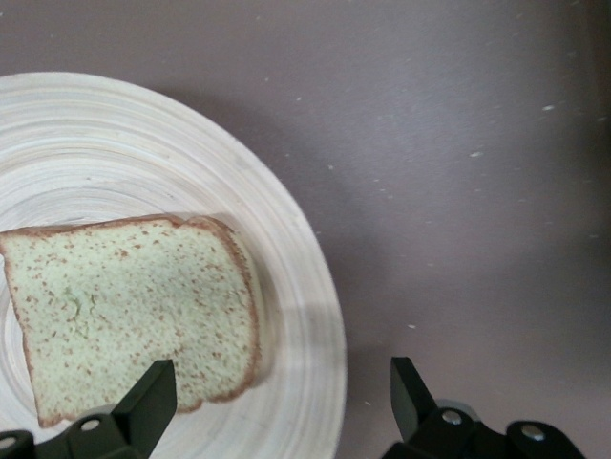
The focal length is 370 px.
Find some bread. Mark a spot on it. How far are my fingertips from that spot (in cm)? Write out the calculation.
Where the fingertips would meet: pixel (283, 365), depth ≈ 16.4 cm
Bread: pixel (125, 305), depth ≈ 19.8 cm
Forward = object depth − fingertip depth = 19.8 − 16.4 = 3.4 cm
Right of the fingertips ≈ -8.7 cm
Down from the fingertips ≈ -2.0 cm
Straight-line distance = √(forward² + right² + down²) = √(3.4² + (-8.7)² + (-2.0)²) = 9.6 cm
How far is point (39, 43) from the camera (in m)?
0.220
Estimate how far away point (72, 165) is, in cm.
19.5
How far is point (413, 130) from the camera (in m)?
0.211
